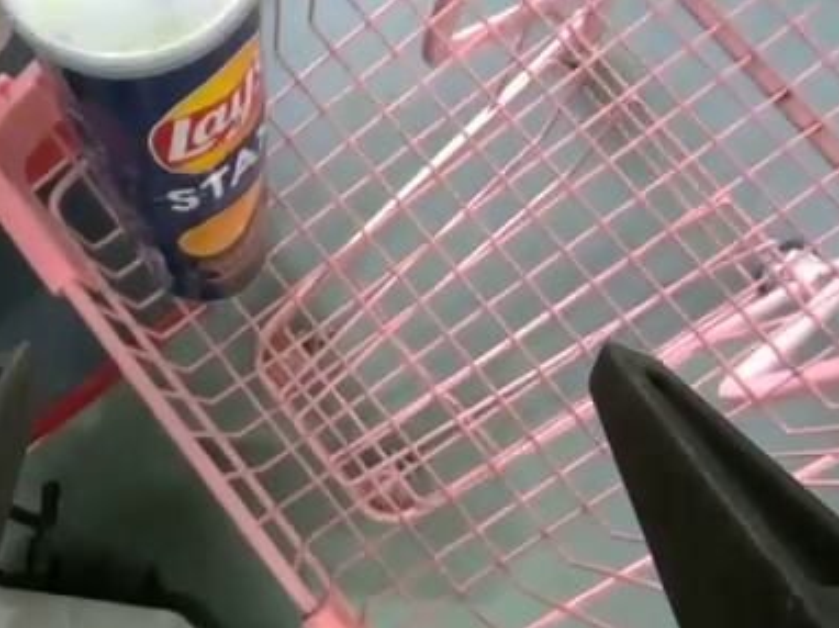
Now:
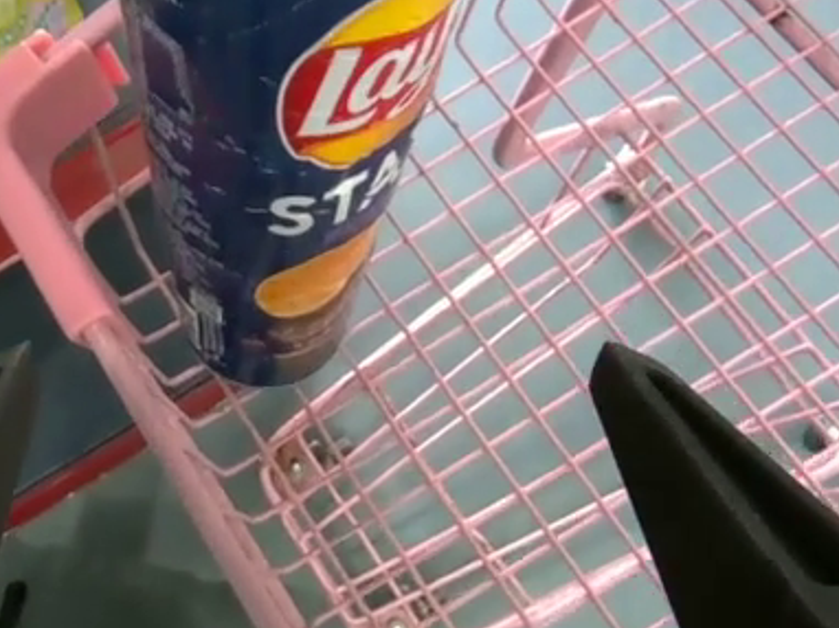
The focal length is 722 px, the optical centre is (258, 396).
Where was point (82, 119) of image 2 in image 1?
[41, 129]
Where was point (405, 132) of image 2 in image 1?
[249, 137]
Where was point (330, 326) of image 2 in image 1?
[244, 255]
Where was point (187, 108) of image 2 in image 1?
[99, 146]
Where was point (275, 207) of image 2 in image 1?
[171, 196]
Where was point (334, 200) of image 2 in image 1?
[209, 187]
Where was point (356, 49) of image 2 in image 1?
[187, 118]
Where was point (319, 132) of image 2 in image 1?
[182, 157]
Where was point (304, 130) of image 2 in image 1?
[172, 158]
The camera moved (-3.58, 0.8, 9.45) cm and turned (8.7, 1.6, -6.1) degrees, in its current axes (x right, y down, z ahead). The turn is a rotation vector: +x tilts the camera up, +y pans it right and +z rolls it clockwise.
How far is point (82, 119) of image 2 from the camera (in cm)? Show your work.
In image 1: (41, 129)
Lens distortion: small
Without the rotation = (41, 129) rotated by (-8.7, -1.6, 6.1) degrees = (52, 225)
Shift in y = 225 - 119 = 106 px
Pixels from centre = 225 - 396 = -171 px
Depth = (focal length * move down - pixels from centre * move ahead) / shift = (722 * 0.8 - (-171) * 9.45) / 106 = (577.6 - (-1615.95)) / 106 = 2193.55 / 106 = 20.7 cm
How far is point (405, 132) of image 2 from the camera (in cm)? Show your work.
In image 1: (249, 137)
Lens distortion: small
Without the rotation = (249, 137) rotated by (-8.7, -1.6, 6.1) degrees = (250, 254)
Shift in x = 250 - 405 = -155 px
Pixels from centre = 250 - 258 = -8 px
Depth = (focal length * move right - pixels from centre * move ahead) / shift = (722 * (-3.58) - (-8) * 9.45) / (-155) = (-2584.76 - (-75.6)) / (-155) = -2509.16 / (-155) = 16.2 cm
